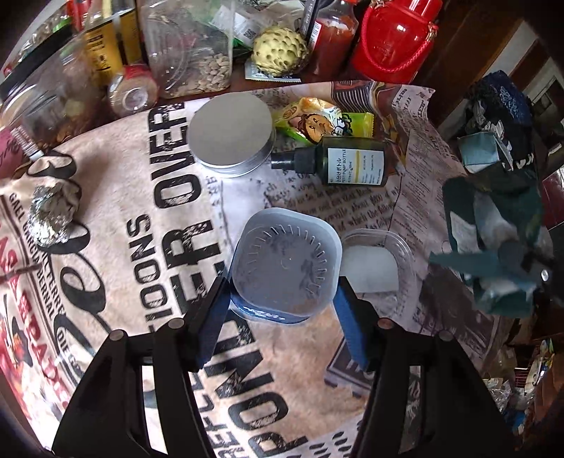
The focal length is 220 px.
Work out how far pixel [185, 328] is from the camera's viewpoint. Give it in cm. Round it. 7 centimetres
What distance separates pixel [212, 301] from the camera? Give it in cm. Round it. 9 centimetres
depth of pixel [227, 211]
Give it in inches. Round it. 6 inches
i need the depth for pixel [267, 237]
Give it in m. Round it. 0.11 metres
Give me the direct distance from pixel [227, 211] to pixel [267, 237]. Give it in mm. 58 millimetres
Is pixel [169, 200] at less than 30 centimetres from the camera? yep
